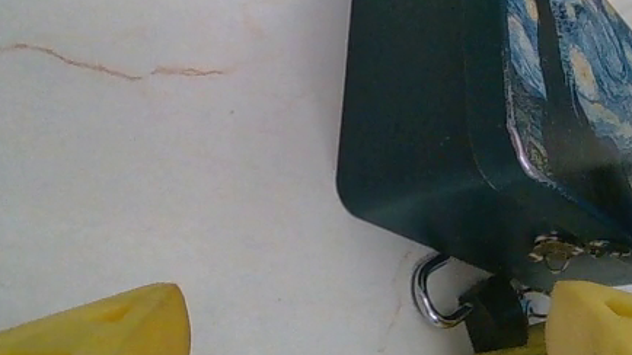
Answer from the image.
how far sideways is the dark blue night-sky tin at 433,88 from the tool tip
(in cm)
right by 2.3 centimeters
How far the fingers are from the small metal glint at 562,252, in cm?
15.3 centimeters
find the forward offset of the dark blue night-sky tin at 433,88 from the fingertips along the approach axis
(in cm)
10.8 centimeters
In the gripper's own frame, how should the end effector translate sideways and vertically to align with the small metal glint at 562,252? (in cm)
right by 7.7 centimeters / down by 8.1 centimeters
